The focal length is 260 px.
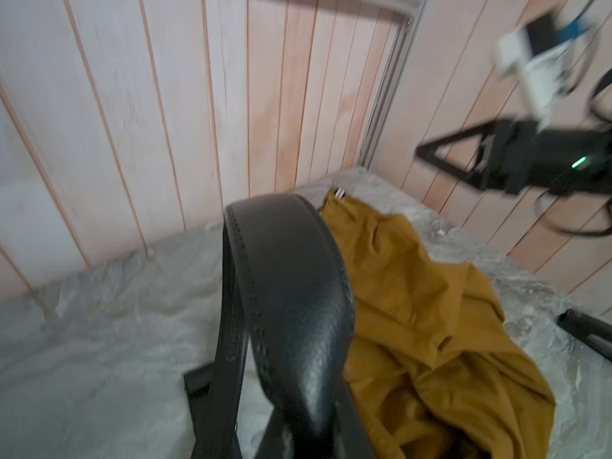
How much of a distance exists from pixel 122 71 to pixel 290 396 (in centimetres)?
37.8

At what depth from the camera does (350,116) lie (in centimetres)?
64.4

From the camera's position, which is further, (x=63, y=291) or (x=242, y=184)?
(x=242, y=184)

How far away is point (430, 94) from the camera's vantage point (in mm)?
619

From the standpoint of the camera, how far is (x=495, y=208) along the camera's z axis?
0.607 metres

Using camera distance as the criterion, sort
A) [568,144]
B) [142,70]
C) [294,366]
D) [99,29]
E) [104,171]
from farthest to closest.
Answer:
[104,171], [142,70], [99,29], [568,144], [294,366]

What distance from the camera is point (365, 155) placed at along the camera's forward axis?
2.491 feet

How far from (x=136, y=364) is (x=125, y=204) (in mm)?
205

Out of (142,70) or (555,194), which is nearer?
(555,194)

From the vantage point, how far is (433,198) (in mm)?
694

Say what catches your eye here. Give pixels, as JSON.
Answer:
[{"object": "belt", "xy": [289, 278]}]

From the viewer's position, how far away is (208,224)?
491 millimetres

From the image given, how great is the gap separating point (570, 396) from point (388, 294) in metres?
0.330

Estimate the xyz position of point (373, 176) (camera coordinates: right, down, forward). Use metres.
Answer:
(0.194, -0.143, 0.740)

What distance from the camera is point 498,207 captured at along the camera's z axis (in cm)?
60.2

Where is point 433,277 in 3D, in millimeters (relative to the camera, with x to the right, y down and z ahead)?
(150, 53, 299)

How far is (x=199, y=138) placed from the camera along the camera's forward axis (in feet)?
1.331

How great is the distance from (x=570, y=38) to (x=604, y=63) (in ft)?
1.258
